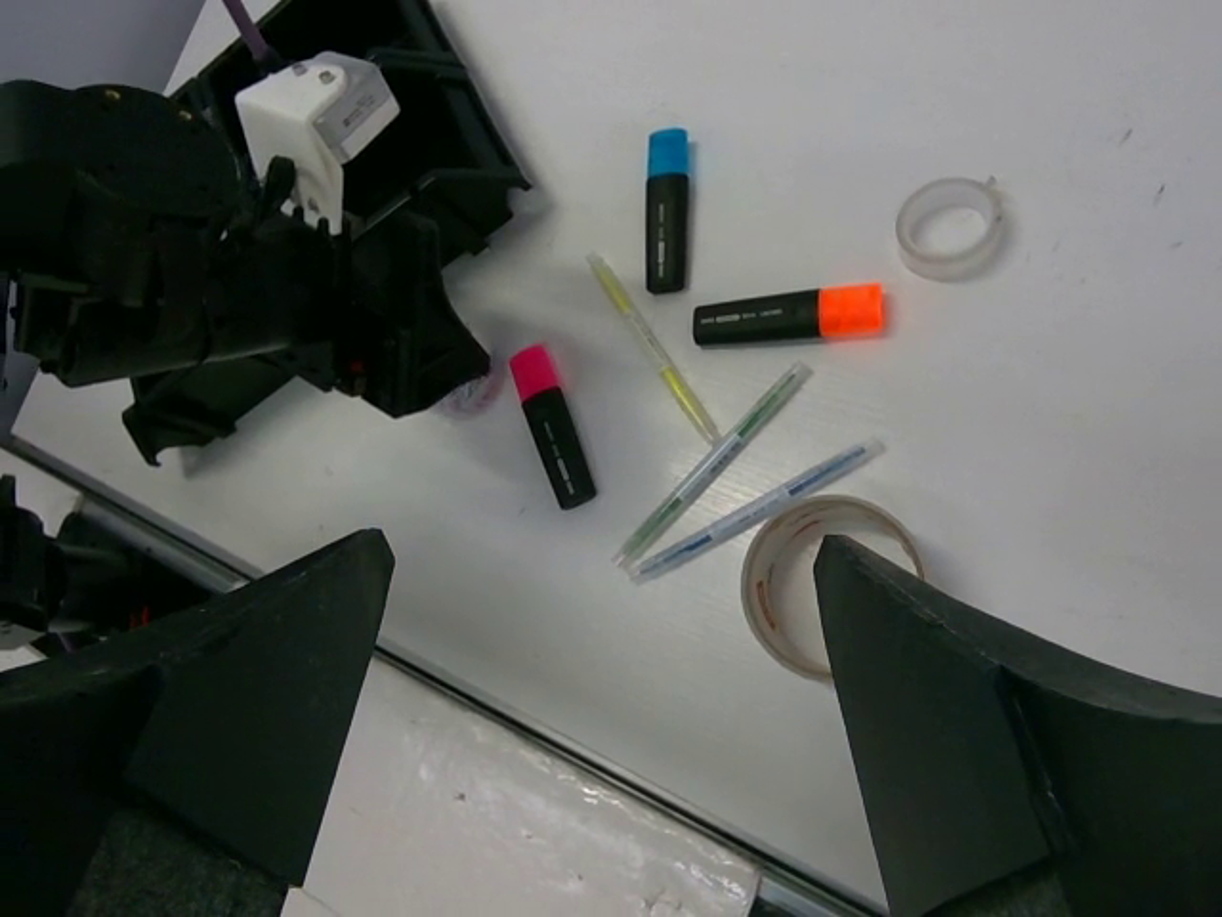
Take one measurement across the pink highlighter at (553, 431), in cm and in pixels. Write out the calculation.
Actual size: about 10.5 cm
Edges: (526, 349), (578, 505)
Size in the image = sqrt((578 - 526)^2 + (505 - 349)^2) = 164 px
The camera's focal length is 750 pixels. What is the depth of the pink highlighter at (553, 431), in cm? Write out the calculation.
Depth = focal length * actual size / size in the image = 750 * 10.5 / 164 = 48.0 cm
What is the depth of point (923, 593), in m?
0.11
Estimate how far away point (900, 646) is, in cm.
10.2
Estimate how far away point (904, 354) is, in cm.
39.4
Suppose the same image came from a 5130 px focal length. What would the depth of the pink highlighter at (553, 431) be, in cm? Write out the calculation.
Depth = focal length * actual size / size in the image = 5130 * 10.5 / 164 = 328.4 cm
